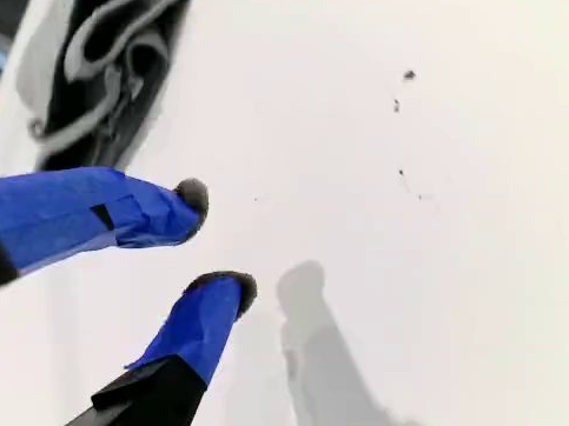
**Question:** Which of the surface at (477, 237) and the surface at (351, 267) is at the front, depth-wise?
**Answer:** the surface at (477, 237)

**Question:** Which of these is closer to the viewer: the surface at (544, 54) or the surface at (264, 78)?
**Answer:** the surface at (544, 54)

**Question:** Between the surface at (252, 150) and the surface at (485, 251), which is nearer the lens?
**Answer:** the surface at (485, 251)

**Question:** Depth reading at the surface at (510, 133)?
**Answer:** approx. 12.0 cm

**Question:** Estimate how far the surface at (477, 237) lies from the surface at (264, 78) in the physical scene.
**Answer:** approx. 10.5 cm

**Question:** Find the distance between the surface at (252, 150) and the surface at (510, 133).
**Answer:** approx. 9.1 cm

